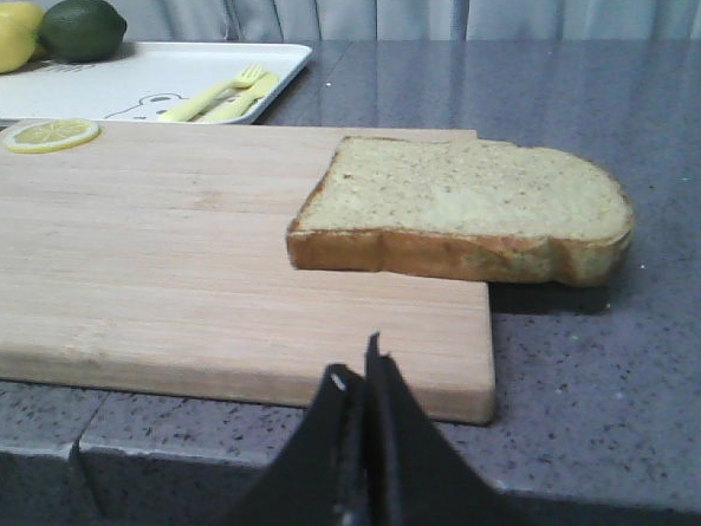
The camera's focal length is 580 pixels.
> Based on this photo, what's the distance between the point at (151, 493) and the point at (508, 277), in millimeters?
Approximately 152 millimeters.
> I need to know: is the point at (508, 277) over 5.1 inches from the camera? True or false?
True.
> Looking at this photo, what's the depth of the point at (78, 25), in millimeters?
Approximately 600 millimeters.
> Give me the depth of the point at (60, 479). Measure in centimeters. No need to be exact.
Approximately 20 centimeters.
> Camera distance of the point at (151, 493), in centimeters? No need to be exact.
Approximately 20 centimeters.
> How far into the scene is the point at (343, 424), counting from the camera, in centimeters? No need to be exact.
Approximately 9 centimeters.
